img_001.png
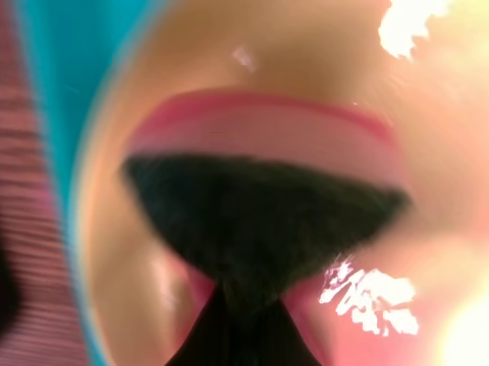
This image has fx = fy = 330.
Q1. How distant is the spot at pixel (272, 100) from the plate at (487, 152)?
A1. Around 5.3 cm

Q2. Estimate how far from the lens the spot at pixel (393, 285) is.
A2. Around 9.4 cm

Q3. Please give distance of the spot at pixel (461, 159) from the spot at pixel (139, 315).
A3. Around 10.1 cm

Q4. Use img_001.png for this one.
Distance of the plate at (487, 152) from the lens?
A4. Around 7.9 cm

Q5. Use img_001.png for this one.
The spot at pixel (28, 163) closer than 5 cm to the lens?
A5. No

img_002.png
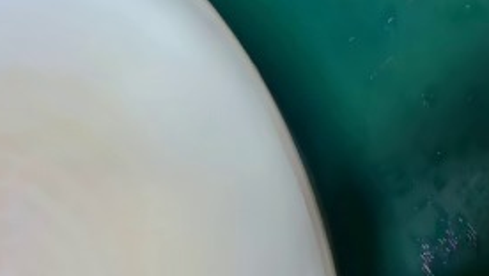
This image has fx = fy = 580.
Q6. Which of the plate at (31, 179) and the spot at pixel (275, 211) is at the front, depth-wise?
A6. The spot at pixel (275, 211)

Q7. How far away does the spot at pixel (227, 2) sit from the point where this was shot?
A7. Around 11.8 cm

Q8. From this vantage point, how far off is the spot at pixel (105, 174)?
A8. Around 12.8 cm

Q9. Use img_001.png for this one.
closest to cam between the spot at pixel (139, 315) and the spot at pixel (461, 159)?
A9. The spot at pixel (461, 159)

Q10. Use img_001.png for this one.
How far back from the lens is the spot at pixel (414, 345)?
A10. Around 9.8 cm

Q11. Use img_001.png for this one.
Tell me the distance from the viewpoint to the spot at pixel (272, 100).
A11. Around 8.2 cm

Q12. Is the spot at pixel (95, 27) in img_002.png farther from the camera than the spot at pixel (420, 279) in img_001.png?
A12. Yes

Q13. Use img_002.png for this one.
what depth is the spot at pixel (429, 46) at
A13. Around 9.7 cm

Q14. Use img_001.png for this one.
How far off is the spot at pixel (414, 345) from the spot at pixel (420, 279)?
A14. Around 2.2 cm

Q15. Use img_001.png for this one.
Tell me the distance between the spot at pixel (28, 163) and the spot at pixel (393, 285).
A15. Around 12.0 cm

